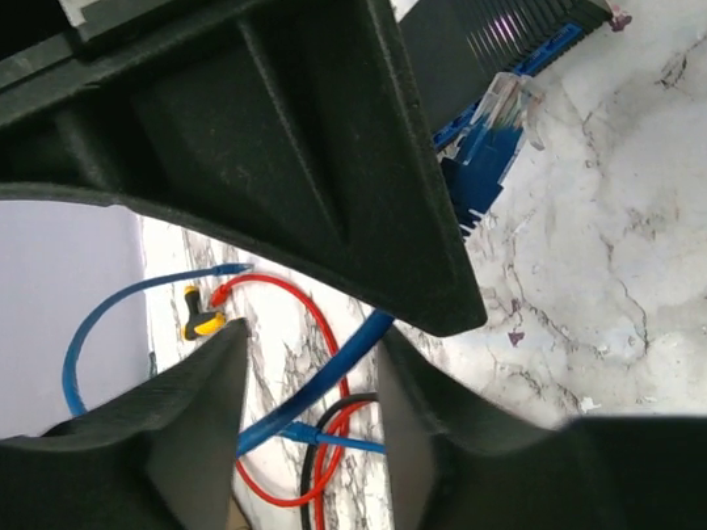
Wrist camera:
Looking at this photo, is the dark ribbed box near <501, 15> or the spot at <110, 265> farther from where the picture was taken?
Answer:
The spot at <110, 265> is further.
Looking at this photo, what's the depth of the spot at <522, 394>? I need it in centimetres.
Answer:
The depth is 26.9 cm.
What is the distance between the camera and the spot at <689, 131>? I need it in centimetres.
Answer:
Around 20.9 cm.
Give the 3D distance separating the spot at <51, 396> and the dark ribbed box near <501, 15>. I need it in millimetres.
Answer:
Just about 599 mm.
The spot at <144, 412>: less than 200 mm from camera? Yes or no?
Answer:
Yes
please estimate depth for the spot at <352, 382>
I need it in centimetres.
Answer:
Around 36.6 cm.
